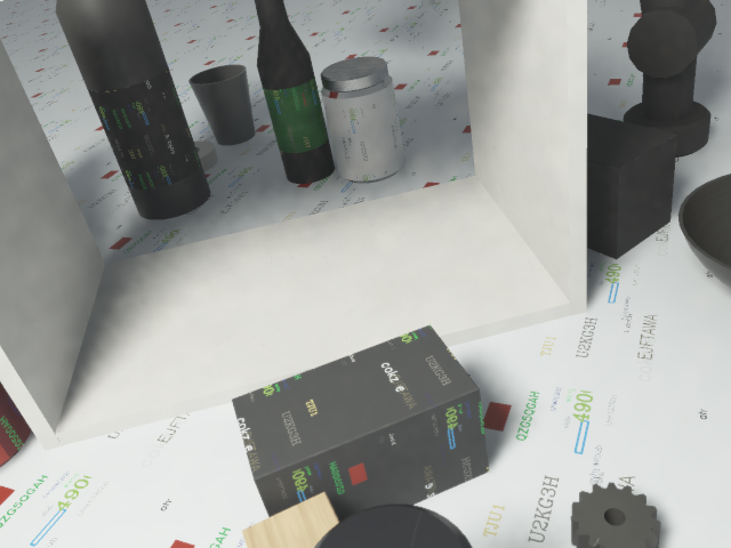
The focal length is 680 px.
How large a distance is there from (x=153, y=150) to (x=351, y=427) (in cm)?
49.0

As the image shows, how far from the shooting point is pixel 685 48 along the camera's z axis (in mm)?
637

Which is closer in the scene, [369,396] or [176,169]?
[369,396]

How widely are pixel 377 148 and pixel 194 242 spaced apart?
0.22m

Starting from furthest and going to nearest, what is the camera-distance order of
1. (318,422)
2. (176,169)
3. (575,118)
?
(176,169) → (575,118) → (318,422)

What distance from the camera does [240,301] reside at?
600 millimetres

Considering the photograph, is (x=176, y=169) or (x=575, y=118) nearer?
(x=575, y=118)

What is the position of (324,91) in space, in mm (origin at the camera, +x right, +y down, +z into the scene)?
(-44, -197, 741)

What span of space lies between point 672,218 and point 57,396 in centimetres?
53.6

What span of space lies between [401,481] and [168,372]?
22.9cm

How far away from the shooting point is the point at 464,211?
0.66 m

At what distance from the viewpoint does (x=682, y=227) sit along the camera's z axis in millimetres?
505

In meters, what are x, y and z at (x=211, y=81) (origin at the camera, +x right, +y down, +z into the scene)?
(-0.214, -0.269, 0.960)

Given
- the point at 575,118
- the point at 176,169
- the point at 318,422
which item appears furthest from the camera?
the point at 176,169

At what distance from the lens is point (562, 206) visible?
1.590 feet

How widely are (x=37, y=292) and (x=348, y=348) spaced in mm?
242

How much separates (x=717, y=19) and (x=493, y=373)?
849 mm

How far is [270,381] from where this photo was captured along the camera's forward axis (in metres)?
0.51

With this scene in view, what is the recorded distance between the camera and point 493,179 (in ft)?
2.14

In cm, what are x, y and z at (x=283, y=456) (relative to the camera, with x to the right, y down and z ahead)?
(-4.3, 9.7, 36.3)

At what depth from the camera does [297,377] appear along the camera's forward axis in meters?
0.41

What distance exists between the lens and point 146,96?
722 mm

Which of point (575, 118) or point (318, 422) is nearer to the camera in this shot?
point (318, 422)
